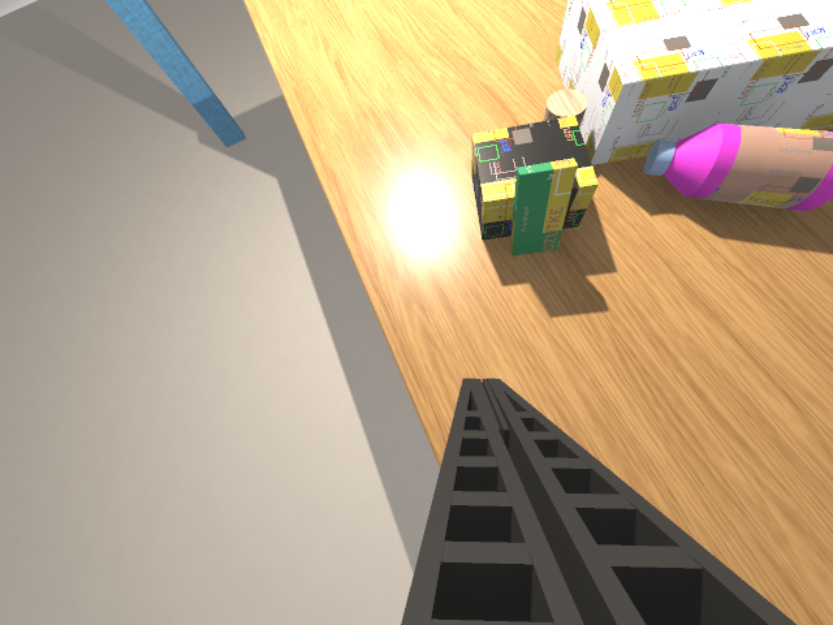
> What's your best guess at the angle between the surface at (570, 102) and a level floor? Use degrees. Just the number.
0
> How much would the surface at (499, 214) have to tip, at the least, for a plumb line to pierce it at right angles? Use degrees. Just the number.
90
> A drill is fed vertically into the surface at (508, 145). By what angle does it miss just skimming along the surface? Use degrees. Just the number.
90
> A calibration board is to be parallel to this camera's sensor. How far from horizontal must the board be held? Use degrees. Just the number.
23
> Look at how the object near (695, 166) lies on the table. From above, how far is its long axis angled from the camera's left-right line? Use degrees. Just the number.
17
